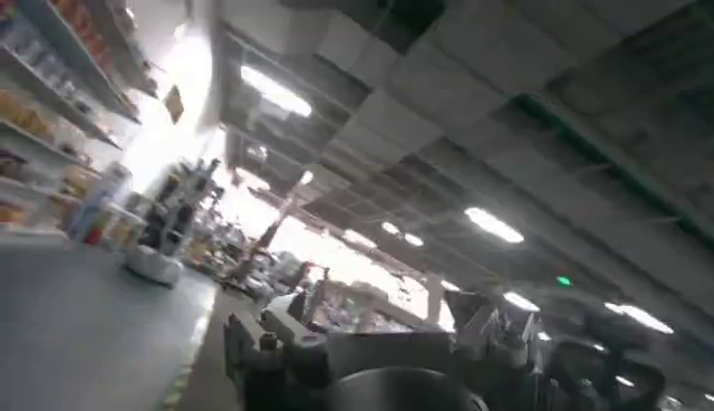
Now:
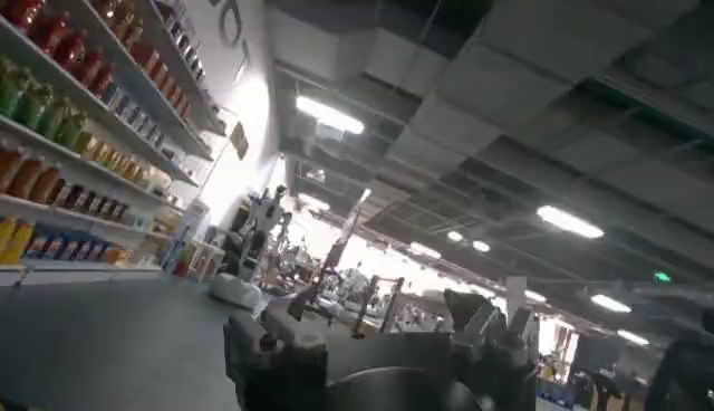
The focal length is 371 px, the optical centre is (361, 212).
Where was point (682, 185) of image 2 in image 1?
[589, 203]
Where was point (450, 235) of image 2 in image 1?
[385, 225]
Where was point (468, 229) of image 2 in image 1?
[402, 222]
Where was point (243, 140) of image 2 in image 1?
[179, 104]
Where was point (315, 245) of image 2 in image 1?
[249, 223]
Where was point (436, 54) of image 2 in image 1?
[389, 46]
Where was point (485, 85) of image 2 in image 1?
[432, 85]
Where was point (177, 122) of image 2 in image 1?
[96, 73]
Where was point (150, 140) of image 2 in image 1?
[59, 88]
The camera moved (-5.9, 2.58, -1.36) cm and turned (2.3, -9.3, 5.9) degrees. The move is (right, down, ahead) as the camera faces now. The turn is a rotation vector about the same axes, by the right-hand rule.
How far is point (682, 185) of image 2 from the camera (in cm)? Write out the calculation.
Match in image 1: (589, 203)
Lens distortion: small
With the camera's turn undone = (589, 203) rotated by (-2.3, 9.3, -5.9) degrees = (680, 188)
Shift in y = 188 − 185 = 3 px, too small to triangulate
Depth by eye ≈ 512.2 cm
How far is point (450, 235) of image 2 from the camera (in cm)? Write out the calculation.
Match in image 1: (385, 225)
Lens distortion: small
With the camera's turn undone = (385, 225) rotated by (-2.3, 9.3, -5.9) degrees = (449, 235)
Shift in x = 449 − 450 = -1 px, too small to triangulate
Depth by eye ≈ 1120.4 cm
